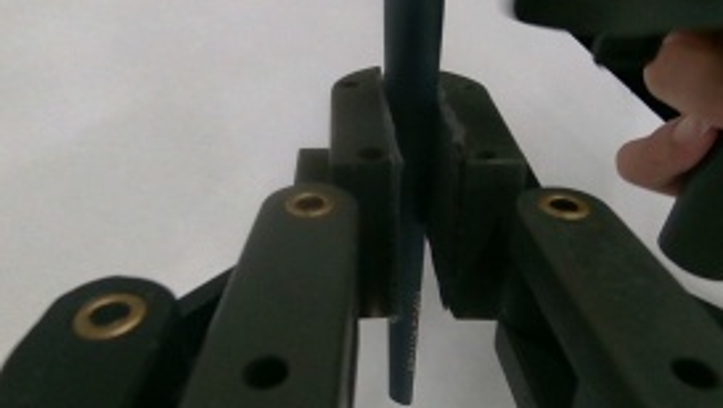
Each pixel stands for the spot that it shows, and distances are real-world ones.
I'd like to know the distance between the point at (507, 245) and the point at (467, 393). 0.112 meters
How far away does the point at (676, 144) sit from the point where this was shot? 0.156 meters
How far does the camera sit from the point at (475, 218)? 0.085 meters
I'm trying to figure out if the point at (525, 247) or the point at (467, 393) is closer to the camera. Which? The point at (525, 247)
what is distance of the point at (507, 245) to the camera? 0.087 meters
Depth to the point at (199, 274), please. 0.158 meters
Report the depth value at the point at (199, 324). 0.071 meters
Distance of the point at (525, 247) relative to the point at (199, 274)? 0.107 meters
